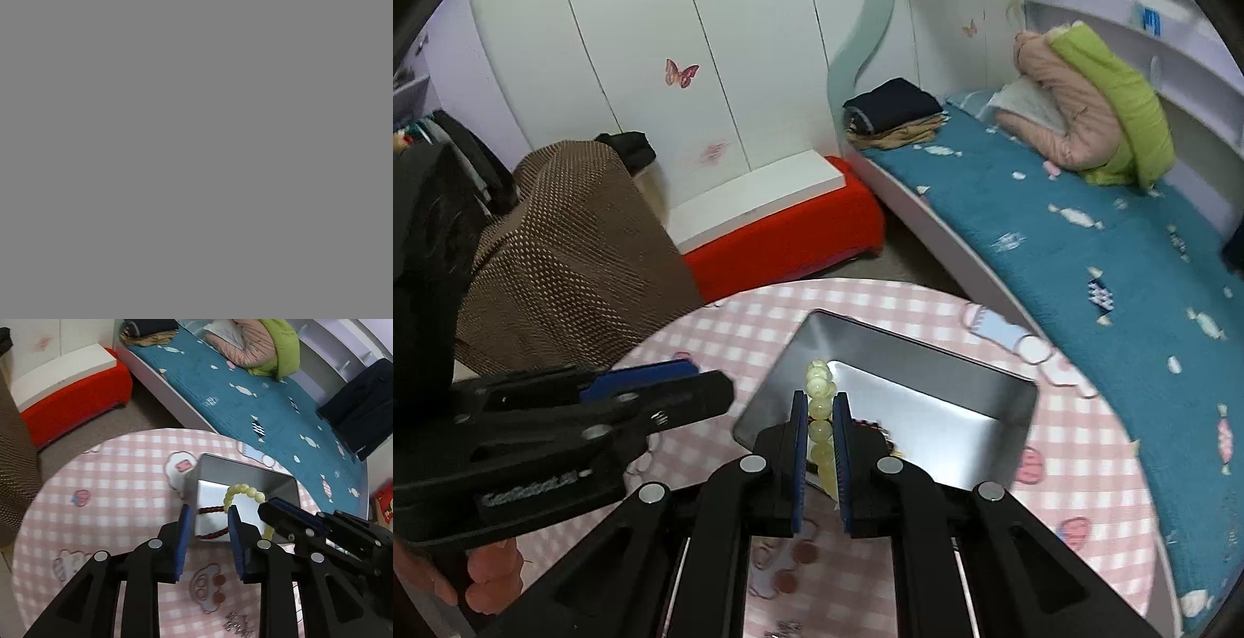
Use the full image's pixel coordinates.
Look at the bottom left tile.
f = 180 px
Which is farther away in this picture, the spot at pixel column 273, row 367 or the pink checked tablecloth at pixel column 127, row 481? spot at pixel column 273, row 367
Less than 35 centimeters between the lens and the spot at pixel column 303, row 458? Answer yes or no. No
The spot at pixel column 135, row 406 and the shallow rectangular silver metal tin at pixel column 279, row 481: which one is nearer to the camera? shallow rectangular silver metal tin at pixel column 279, row 481
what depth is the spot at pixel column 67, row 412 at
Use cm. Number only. 71.9
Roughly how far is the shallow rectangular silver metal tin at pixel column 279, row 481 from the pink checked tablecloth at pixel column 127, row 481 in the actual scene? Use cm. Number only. 20.7
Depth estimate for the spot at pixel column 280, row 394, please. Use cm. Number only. 103.3
